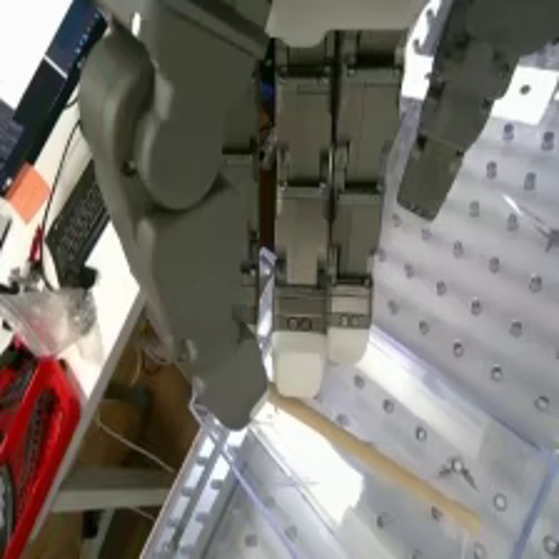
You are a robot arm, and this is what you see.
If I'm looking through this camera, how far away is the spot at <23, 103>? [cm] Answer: 69 cm
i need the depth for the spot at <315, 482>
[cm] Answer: 25 cm
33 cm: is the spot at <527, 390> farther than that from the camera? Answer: nope
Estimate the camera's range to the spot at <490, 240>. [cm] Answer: 24 cm
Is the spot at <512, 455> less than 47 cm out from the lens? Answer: yep
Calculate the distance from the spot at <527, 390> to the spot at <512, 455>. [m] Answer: 0.03 m
